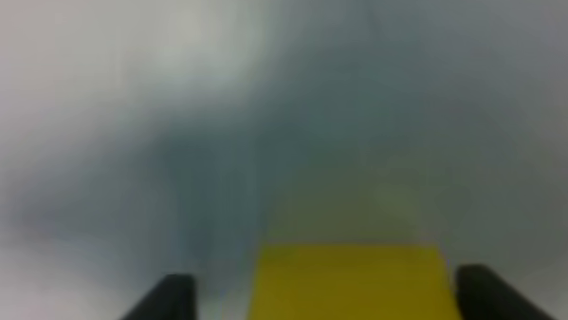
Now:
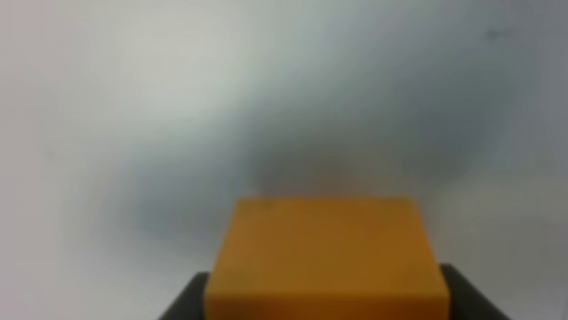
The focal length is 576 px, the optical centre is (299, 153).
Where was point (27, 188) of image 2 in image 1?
out of view
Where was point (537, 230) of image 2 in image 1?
out of view
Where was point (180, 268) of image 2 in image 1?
out of view
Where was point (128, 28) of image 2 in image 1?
out of view
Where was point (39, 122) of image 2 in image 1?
out of view
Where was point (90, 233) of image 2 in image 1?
out of view
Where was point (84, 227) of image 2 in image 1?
out of view
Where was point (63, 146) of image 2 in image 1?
out of view
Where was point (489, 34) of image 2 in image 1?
out of view
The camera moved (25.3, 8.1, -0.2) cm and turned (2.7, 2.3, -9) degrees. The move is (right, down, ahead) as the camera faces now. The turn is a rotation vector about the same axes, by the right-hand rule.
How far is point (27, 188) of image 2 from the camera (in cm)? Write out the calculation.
Same point in image 1: out of view, so can't triangulate
Depth ≈ 14.6 cm
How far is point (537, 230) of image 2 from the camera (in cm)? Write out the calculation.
Same point in image 1: out of view, so can't triangulate
Depth ≈ 14.7 cm
